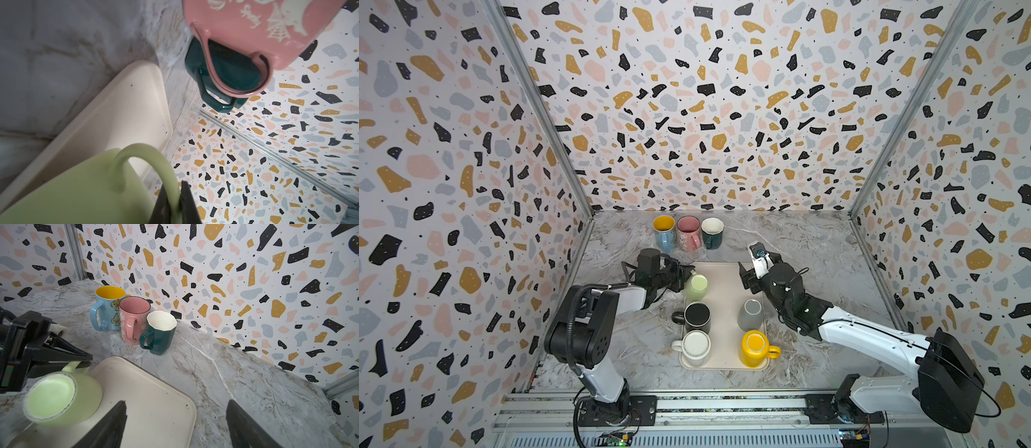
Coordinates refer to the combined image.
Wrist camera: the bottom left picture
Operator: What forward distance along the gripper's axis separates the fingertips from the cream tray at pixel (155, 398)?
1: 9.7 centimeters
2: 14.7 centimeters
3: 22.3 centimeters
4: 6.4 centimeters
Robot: 2: 14.7 centimeters
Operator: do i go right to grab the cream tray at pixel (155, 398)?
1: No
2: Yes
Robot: 1: No
